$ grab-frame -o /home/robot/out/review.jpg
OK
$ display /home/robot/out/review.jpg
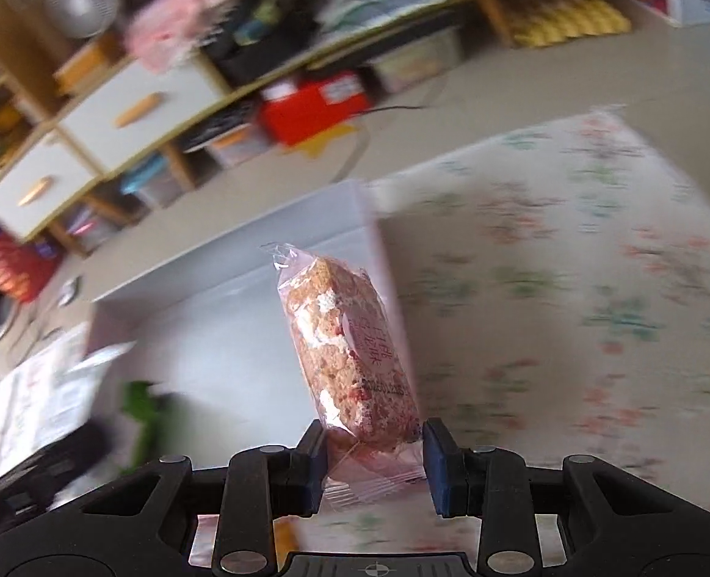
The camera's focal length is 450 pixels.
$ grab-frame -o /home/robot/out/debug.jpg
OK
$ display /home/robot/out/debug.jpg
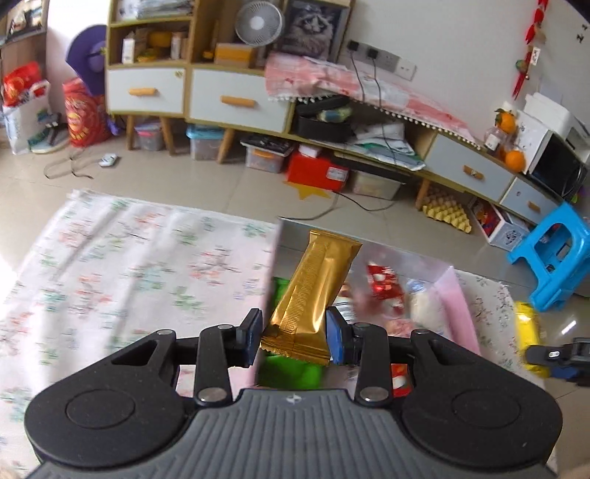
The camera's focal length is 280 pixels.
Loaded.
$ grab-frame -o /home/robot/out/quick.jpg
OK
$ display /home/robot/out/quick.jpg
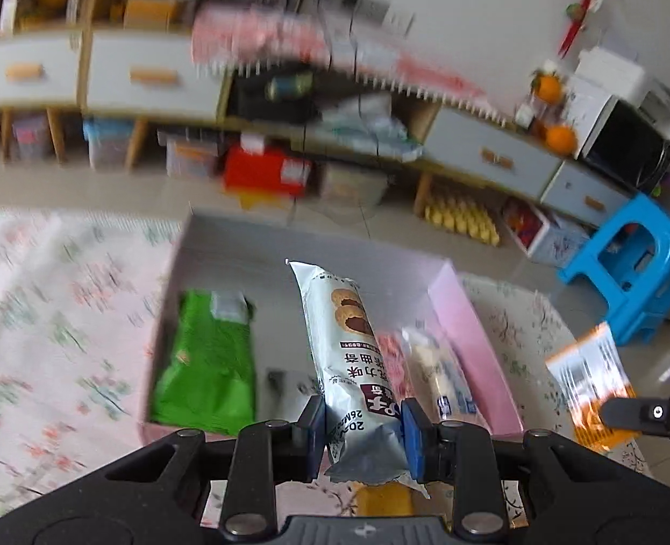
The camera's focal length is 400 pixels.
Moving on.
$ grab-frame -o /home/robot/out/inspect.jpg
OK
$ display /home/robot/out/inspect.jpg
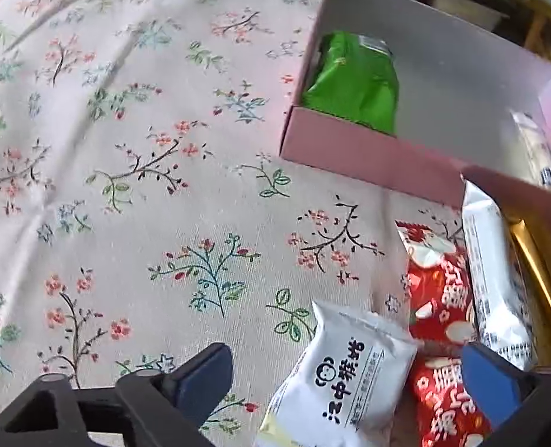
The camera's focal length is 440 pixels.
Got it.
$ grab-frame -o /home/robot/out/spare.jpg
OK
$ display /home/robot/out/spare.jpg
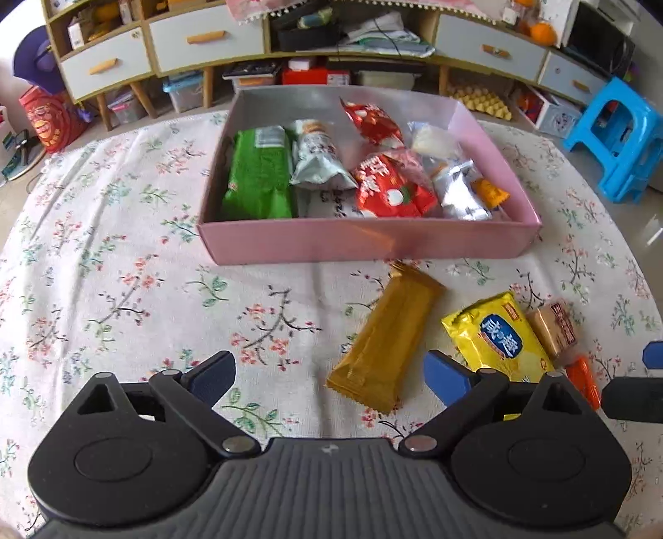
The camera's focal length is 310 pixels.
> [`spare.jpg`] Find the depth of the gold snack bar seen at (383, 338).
180 mm.
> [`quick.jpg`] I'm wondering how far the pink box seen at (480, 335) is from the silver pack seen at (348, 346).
200 mm.
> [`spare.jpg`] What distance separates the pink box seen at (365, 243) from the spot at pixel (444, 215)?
63 mm.
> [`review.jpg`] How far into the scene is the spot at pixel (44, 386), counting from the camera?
388 mm.
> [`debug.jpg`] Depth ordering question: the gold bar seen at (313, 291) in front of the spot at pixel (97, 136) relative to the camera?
Yes.
